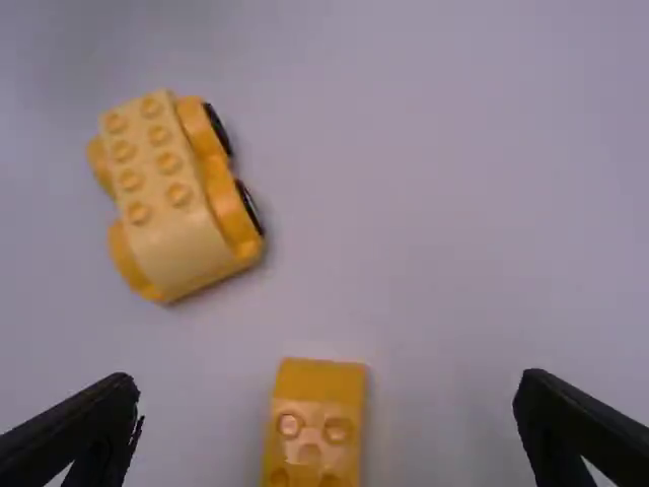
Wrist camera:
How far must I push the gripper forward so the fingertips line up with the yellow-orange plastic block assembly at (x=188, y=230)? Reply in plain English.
The yellow-orange plastic block assembly at (x=188, y=230): 6.6 cm.
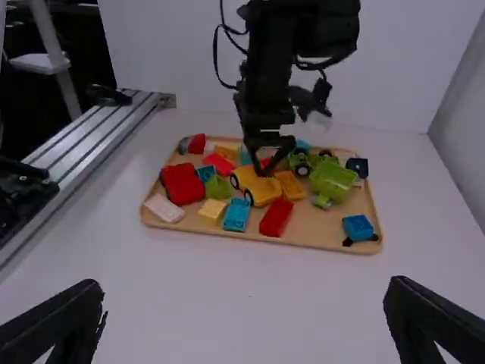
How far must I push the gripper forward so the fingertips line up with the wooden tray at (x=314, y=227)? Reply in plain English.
The wooden tray at (x=314, y=227): 31.8 cm.
